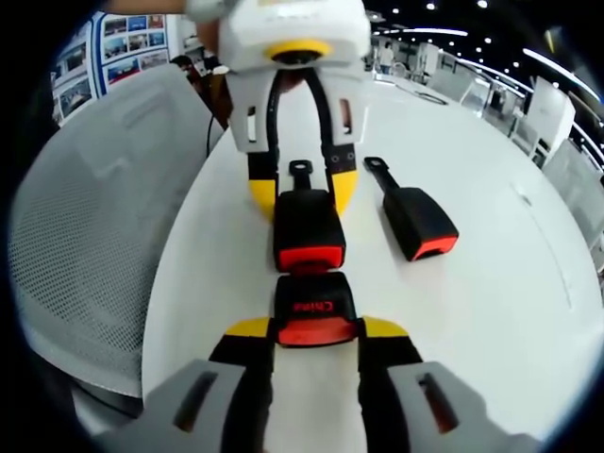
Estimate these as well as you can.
| pixel <428, 309> or pixel <179, 109> in front | pixel <428, 309> |
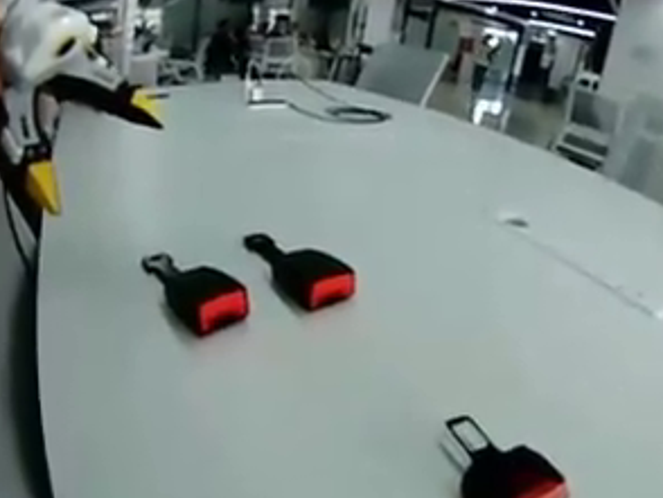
| pixel <418, 194> or pixel <470, 251> in front | pixel <470, 251> |
